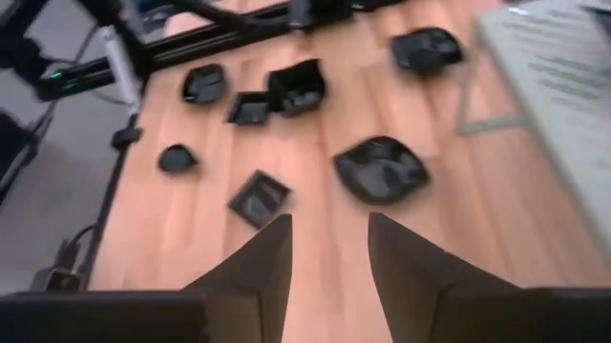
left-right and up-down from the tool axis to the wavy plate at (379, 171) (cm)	right: 7 / down: 6
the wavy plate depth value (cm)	34
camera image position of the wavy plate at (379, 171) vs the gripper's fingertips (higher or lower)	higher
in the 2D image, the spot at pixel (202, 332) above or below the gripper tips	below
